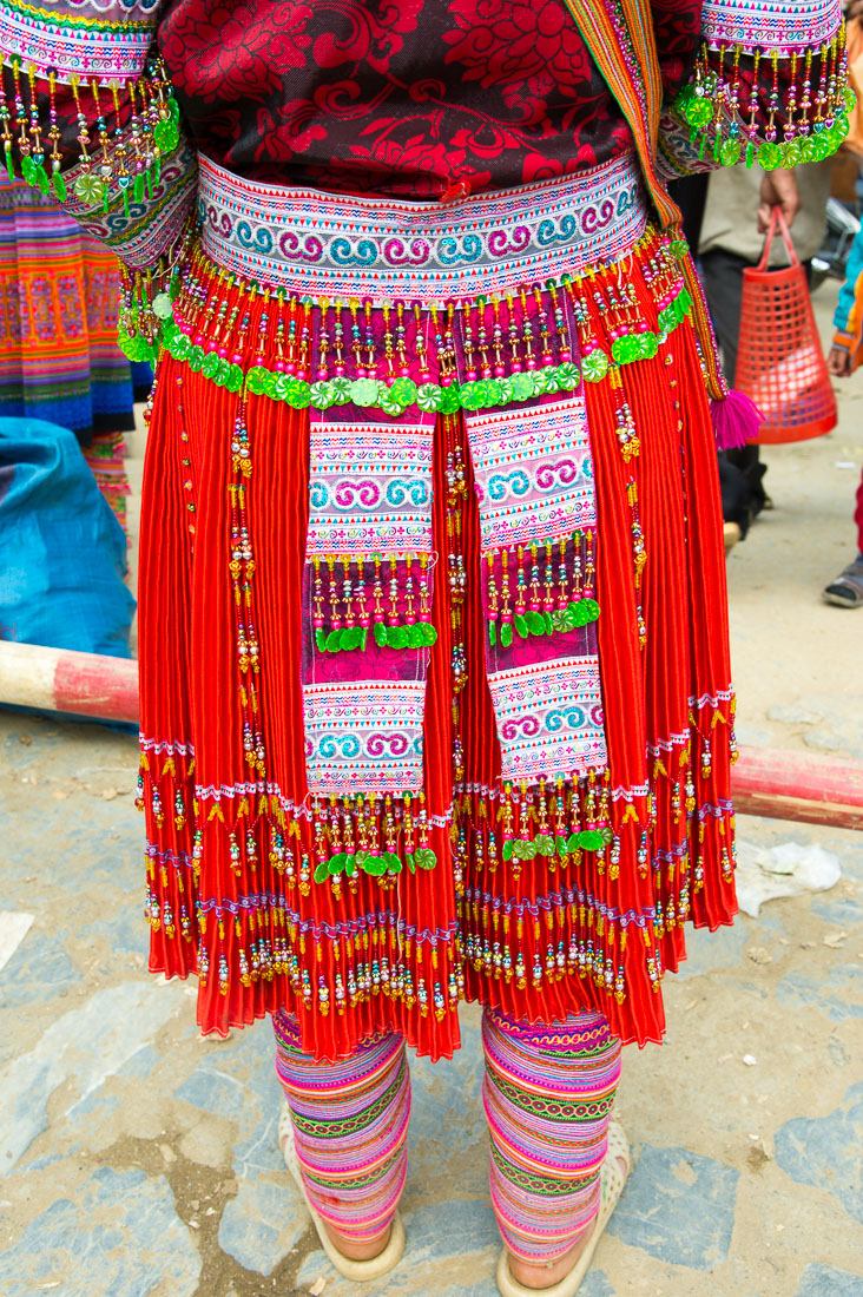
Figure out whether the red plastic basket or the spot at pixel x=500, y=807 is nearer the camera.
spot at pixel x=500, y=807
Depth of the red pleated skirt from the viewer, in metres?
1.43
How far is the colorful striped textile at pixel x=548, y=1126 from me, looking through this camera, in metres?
1.50
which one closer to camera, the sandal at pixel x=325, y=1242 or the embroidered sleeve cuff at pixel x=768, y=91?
embroidered sleeve cuff
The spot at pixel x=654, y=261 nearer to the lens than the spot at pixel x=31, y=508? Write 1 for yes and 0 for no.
1
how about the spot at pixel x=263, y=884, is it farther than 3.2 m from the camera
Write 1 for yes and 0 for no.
0
